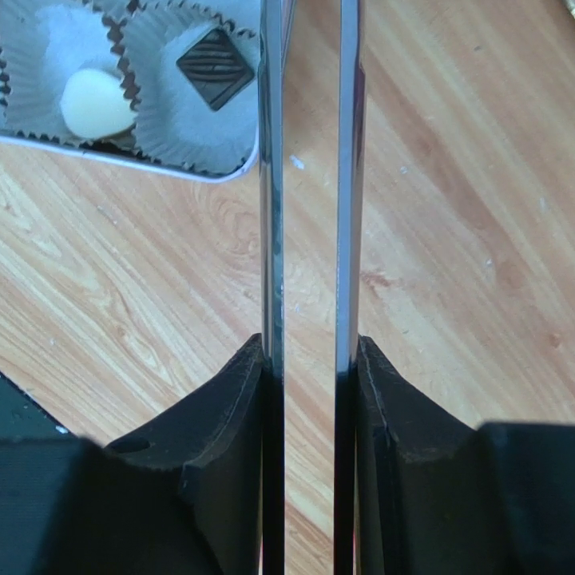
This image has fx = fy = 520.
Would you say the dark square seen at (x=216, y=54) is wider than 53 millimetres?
nope
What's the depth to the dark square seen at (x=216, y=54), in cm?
Maybe 22.3 centimetres.
